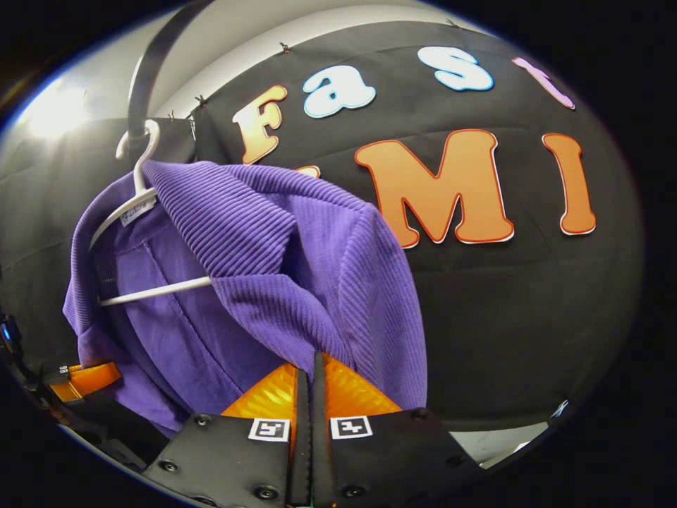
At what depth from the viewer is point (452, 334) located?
57.8cm

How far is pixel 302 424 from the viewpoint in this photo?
0.211 ft

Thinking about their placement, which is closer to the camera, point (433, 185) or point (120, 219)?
point (120, 219)

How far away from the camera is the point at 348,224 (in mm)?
152

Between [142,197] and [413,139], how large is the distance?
0.58 meters

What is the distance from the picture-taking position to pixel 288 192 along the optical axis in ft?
0.53

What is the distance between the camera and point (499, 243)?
460mm

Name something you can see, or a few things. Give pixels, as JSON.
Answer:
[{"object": "hanger", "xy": [141, 197]}]

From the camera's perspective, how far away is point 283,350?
0.12 m

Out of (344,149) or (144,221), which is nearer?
(144,221)

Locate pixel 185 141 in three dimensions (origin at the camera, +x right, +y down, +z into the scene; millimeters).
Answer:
(-743, -665, 811)

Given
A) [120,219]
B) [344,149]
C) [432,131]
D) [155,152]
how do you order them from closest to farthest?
[120,219] → [432,131] → [344,149] → [155,152]

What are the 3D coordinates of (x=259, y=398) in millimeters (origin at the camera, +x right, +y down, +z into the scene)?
(-34, 77, 81)

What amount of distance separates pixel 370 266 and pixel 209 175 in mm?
142

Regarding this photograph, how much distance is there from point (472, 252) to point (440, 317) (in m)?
0.23

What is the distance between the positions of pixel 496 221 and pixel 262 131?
81.7 centimetres

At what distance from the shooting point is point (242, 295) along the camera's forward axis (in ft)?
0.40

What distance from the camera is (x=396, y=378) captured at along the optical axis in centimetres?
17.5
